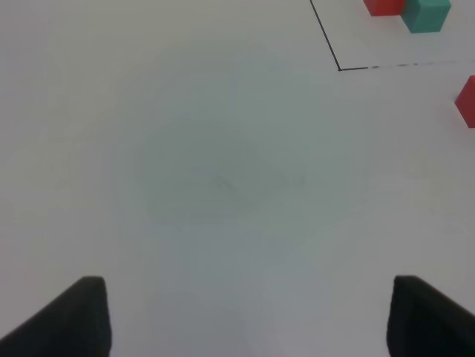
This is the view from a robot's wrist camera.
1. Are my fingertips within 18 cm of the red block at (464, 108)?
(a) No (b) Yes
(a) No
